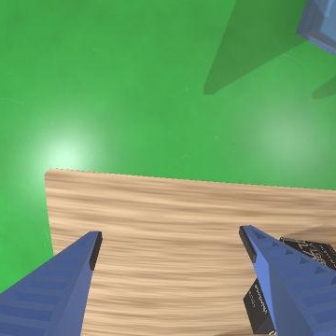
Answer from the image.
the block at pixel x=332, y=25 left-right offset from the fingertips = 0.13 meters right
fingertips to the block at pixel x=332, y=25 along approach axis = 0.07 meters
